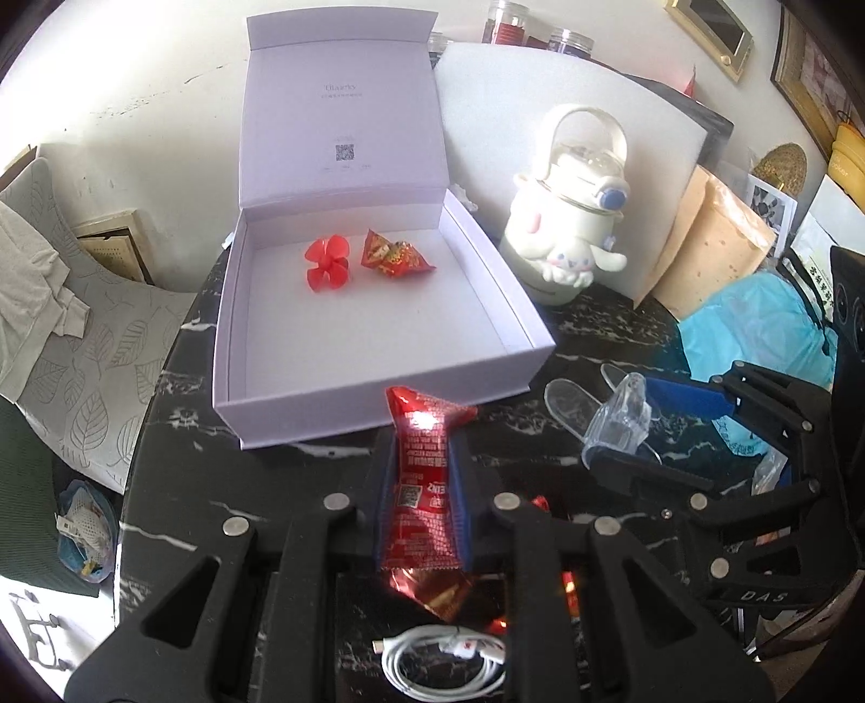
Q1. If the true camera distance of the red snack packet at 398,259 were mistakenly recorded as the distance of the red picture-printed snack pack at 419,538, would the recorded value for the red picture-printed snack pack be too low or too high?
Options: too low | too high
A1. too high

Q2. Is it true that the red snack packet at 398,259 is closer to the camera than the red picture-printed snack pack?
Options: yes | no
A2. no

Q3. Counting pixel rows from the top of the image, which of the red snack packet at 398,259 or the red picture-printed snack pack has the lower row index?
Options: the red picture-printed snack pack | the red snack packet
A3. the red snack packet

